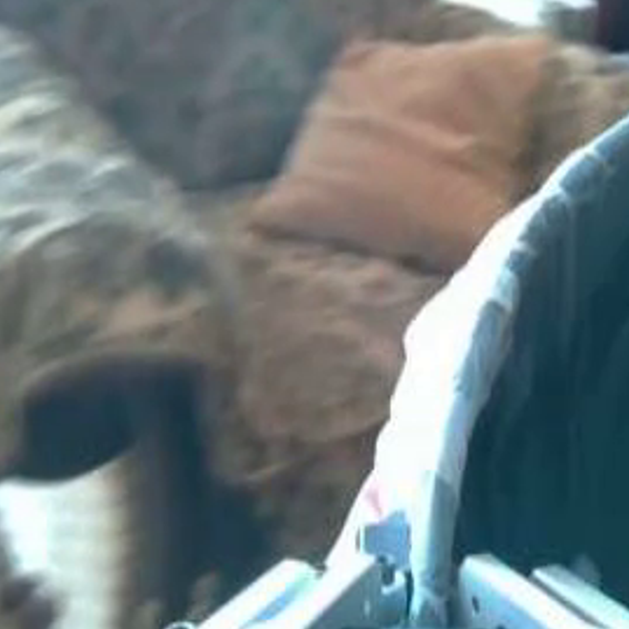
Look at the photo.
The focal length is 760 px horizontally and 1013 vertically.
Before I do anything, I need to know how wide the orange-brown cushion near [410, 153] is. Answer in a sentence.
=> The real width of the orange-brown cushion near [410, 153] is roughly 0.37 meters.
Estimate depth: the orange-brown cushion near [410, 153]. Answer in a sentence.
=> Along the camera's viewing axis, the orange-brown cushion near [410, 153] is 1.23 meters out.
